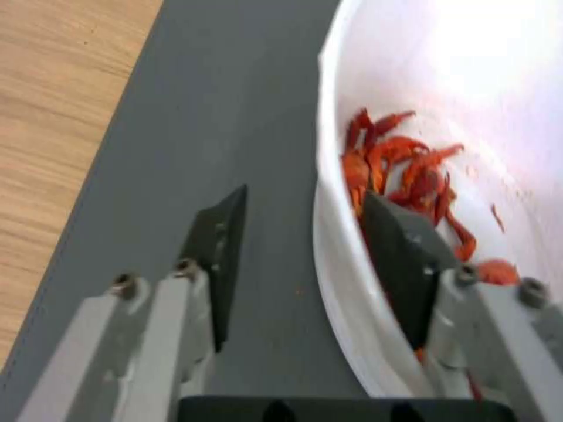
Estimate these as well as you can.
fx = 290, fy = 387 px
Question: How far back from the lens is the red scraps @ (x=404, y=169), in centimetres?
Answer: Estimated at 19.9 centimetres.

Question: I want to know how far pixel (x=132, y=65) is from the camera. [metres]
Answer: 0.204 metres from the camera.

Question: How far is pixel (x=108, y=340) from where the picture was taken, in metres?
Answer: 0.069 metres or so.

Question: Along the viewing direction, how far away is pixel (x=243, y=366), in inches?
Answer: I'd estimate 6.2 inches.

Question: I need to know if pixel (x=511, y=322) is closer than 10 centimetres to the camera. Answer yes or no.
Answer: Yes.

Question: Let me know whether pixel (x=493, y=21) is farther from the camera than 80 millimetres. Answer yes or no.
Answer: Yes.

